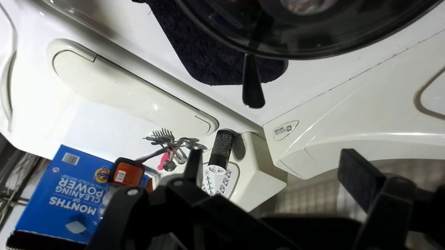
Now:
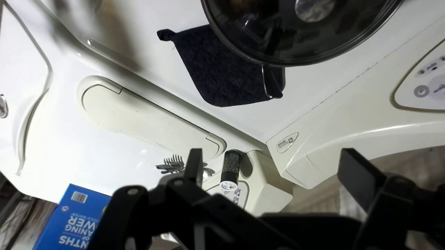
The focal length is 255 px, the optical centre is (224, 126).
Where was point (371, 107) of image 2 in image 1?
[389, 105]
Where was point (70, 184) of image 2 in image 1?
[61, 145]
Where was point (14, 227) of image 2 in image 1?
[26, 170]
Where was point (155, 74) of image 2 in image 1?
[131, 42]
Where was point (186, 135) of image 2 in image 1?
[174, 112]
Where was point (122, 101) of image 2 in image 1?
[98, 70]
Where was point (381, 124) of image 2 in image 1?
[397, 127]
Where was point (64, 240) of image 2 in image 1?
[54, 201]
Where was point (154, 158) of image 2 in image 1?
[141, 128]
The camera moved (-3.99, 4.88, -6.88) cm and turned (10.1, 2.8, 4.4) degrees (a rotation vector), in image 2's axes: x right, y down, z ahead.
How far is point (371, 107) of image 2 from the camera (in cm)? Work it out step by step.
Match in image 1: (389, 105)
Lens distortion: small
Without the rotation = (389, 105) rotated by (-10.1, -2.8, -4.4) degrees = (371, 138)
Disparity in y = 138 - 107 = 31 px
Pixels from centre = 138 - 126 = 12 px
Depth = (focal length * move down - pixels from centre * move ahead) / disparity = (255 * 4.88 - 12 * (-6.88)) / 31 = (1244.4 - (-82.56)) / 31 = 1326.96 / 31 = 42.8 cm
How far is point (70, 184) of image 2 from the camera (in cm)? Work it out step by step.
Match in image 1: (61, 145)
Lens distortion: small
Without the rotation = (61, 145) rotated by (-10.1, -2.8, -4.4) degrees = (41, 207)
Disparity in x = 41 - 70 = -29 px
Pixels from centre = 41 - 224 = -183 px
Depth = (focal length * move right - pixels from centre * move ahead) / disparity = (255 * (-3.99) - (-183) * (-6.88)) / (-29) = (-1017.45 - 1259.04) / (-29) = -2276.49 / (-29) = 78.5 cm
